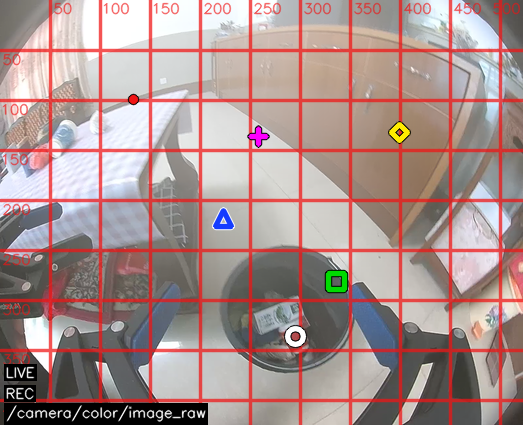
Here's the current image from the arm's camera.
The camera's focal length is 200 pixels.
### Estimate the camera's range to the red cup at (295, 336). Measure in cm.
Approximately 41.2 cm

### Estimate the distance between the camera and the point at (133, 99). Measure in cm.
Approximately 181.1 cm

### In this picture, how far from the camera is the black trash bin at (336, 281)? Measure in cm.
Approximately 36.4 cm

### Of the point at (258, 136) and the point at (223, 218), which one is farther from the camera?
The point at (258, 136)

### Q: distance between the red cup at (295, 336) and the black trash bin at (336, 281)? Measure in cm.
Approximately 17.2 cm

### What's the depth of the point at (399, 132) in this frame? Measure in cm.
Approximately 51.1 cm

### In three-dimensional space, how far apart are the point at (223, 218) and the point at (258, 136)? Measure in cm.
Approximately 75.1 cm

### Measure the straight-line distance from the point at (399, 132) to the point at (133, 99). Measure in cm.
Approximately 283.5 cm

